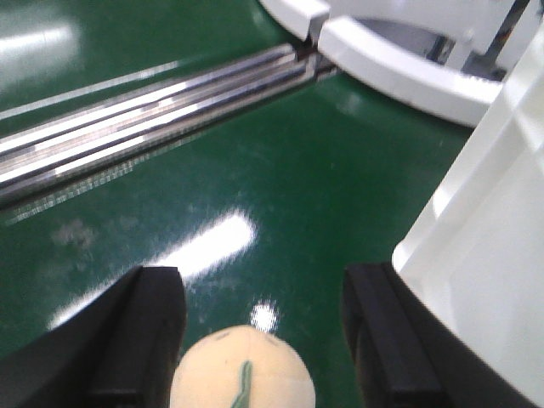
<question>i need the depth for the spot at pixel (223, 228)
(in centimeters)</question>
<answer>34.9 centimeters</answer>
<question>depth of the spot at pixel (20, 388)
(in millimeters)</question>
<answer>60 millimeters</answer>
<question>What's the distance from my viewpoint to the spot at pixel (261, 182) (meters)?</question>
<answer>0.384 meters</answer>
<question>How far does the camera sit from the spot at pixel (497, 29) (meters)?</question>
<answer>0.856 meters</answer>
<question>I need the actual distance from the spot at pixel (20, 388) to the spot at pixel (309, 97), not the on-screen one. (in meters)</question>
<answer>0.436 meters</answer>
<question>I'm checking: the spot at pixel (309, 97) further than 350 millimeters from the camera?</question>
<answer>Yep</answer>
